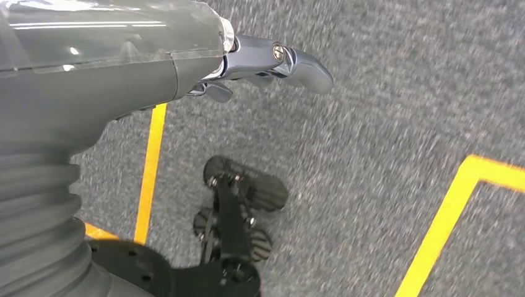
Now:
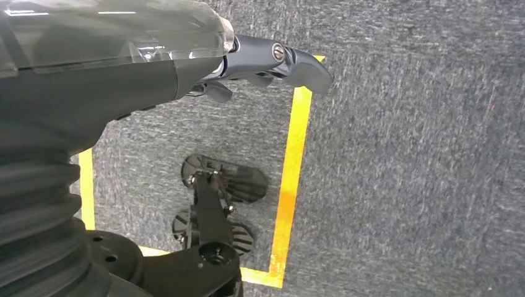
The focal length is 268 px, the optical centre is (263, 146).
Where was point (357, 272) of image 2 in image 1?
out of view
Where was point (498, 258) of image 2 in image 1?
out of view
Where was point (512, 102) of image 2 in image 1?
out of view
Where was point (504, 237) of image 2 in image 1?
out of view
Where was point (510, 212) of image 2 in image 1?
out of view
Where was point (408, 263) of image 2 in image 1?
out of view
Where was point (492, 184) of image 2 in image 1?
out of view
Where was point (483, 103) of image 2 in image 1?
out of view
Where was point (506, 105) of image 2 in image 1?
out of view
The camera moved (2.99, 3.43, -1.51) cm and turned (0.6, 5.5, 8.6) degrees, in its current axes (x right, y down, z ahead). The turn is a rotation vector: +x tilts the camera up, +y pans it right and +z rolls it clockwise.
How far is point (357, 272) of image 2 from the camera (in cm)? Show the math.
Same point in image 1: out of view, so can't triangulate
Estimated depth ≈ 26.5 cm
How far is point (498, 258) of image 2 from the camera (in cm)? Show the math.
Same point in image 1: out of view, so can't triangulate
Estimated depth ≈ 24.6 cm
